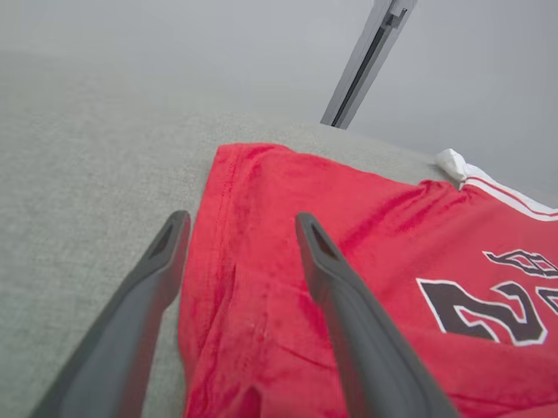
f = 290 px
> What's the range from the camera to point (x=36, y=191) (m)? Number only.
0.142
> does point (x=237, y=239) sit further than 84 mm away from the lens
yes
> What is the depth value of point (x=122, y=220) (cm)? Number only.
14.7
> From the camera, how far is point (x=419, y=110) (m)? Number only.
0.658
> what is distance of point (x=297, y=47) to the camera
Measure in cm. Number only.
55.0
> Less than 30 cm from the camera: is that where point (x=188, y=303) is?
yes
